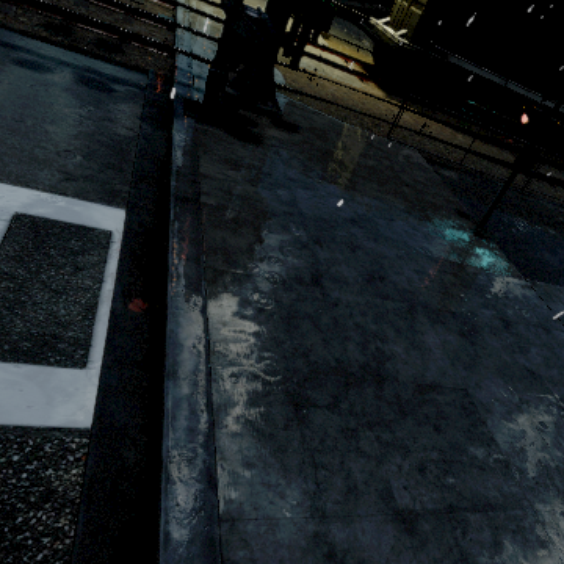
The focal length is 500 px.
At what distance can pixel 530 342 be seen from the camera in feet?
19.3

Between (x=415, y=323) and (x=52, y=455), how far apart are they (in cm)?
358

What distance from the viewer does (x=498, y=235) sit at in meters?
9.52

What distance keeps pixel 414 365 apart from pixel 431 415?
61 cm

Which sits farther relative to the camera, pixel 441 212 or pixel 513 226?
pixel 513 226

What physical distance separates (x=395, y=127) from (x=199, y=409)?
29.5 ft

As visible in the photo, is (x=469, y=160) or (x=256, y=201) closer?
(x=256, y=201)

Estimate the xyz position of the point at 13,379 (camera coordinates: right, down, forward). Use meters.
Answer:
(-1.77, 0.66, 3.64)

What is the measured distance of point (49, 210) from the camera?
5.27 metres

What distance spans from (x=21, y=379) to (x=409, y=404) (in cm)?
296

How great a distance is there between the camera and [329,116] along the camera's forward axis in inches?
420

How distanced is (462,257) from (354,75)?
1014cm

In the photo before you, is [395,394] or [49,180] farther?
[49,180]

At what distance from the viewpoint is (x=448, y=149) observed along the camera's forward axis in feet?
39.3

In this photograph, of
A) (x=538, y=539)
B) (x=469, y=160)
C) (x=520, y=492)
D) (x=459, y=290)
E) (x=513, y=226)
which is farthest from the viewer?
(x=469, y=160)

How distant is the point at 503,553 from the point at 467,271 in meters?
4.24

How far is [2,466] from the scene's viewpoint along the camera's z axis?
3.16 m

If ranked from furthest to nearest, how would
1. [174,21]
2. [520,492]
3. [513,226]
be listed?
1. [174,21]
2. [513,226]
3. [520,492]

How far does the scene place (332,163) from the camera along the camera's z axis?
8.43 m

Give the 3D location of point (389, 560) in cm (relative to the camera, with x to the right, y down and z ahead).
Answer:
(69, 174, 307)

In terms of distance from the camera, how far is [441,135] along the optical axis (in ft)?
42.6

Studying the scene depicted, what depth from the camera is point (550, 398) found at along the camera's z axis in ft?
16.6

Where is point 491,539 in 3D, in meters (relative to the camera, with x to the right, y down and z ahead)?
(1.51, 1.84, 3.41)
